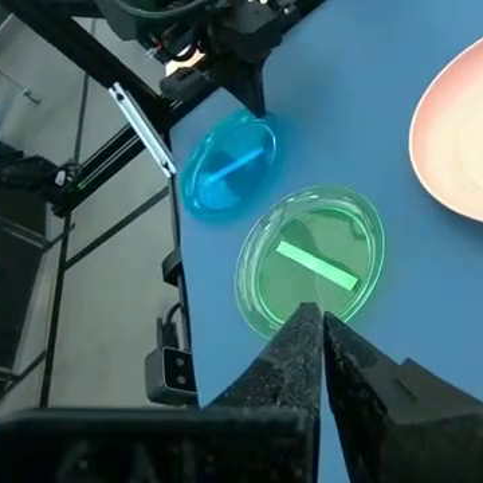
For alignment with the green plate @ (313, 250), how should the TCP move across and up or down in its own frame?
right 0.028 m, down 0.095 m
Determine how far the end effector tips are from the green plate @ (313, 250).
0.306 m
